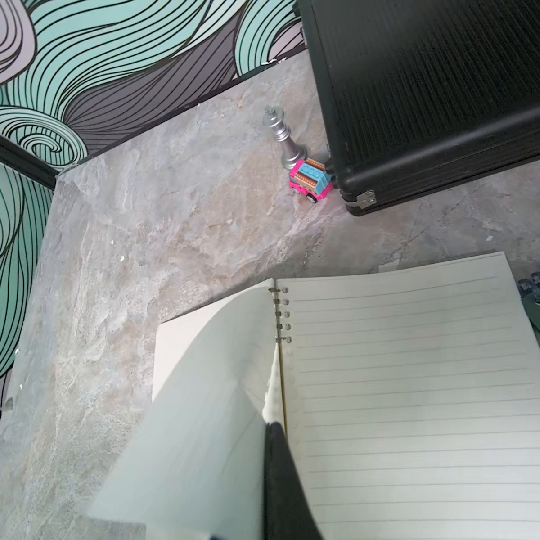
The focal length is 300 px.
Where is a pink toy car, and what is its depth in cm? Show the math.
Position in the image: (311, 181)
Edge pixels: (294, 167), (329, 192)
Apparent span = sqrt((329 - 294)^2 + (192 - 167)^2) = 43 px
Actual span: about 4.2 cm
Depth = focal length * actual span / apparent span = 300 * 4.2 / 43 = 29.3 cm
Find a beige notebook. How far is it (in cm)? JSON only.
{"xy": [413, 400], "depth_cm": 23.2}
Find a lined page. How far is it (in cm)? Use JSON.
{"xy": [431, 441], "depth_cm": 21.8}
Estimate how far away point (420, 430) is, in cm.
22.3
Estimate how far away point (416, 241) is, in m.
0.271
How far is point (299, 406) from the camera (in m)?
0.259
